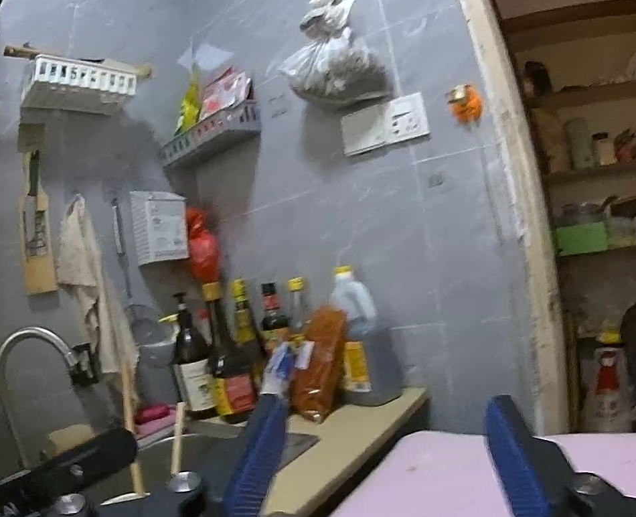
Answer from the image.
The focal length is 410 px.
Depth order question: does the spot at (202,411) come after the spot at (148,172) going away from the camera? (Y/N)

N

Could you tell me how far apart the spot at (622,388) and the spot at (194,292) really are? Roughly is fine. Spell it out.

One hundred fifty-six centimetres

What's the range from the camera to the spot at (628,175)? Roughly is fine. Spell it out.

One hundred forty-seven centimetres

